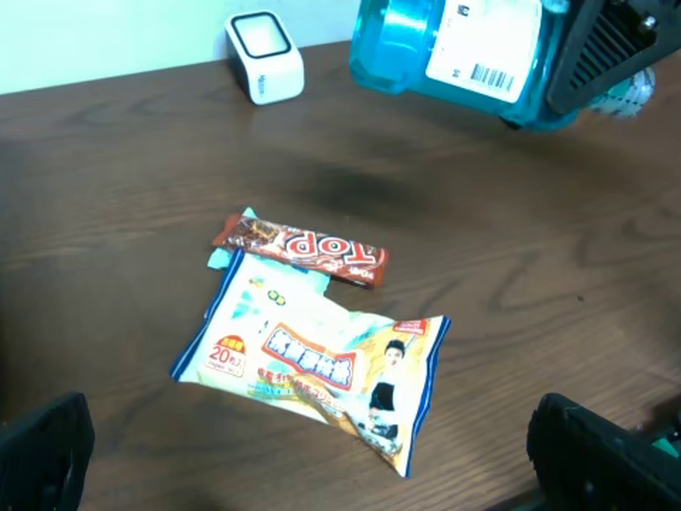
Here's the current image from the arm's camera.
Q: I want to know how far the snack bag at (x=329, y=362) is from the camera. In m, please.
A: 0.400 meters.
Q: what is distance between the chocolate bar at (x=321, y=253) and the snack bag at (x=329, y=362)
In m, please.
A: 0.123 meters.
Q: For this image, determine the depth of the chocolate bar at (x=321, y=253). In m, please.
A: 0.477 meters.
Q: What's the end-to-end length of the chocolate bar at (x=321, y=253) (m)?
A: 0.178 meters.
